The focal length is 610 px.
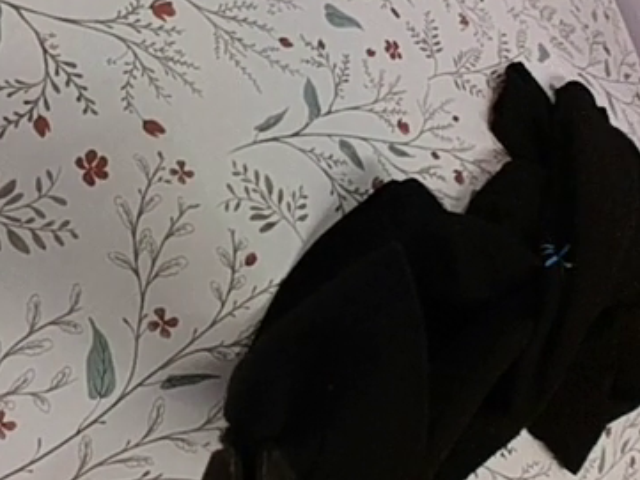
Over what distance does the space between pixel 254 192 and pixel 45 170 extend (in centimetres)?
10.9

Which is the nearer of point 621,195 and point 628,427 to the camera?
point 621,195

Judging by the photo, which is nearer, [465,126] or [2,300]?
[2,300]

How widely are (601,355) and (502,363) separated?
168 millimetres

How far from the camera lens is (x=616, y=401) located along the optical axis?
0.45 meters

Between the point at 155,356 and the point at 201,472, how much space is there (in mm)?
58

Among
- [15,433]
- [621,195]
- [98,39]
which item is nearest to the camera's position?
[15,433]

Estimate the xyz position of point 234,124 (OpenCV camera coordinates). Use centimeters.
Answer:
(-4.5, -6.2, 31.7)

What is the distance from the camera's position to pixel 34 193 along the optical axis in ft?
0.81

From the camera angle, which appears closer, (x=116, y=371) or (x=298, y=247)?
(x=116, y=371)

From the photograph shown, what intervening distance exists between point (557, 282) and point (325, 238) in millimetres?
166

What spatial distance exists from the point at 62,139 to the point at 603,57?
61.1 cm

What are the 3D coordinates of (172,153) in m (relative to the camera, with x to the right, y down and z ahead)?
(-0.073, -0.043, 0.291)

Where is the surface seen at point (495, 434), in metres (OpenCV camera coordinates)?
(0.102, 0.113, 0.328)

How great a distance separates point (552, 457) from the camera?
406 millimetres

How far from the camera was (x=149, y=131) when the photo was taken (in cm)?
28.6

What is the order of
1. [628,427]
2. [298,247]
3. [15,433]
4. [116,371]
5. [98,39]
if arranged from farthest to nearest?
[628,427]
[298,247]
[98,39]
[116,371]
[15,433]

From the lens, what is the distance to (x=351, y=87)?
0.38 metres

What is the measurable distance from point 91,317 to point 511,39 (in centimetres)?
43.5

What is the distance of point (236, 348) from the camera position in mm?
287

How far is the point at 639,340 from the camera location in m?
0.45

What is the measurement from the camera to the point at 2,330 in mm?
225

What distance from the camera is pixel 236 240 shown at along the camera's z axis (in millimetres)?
301
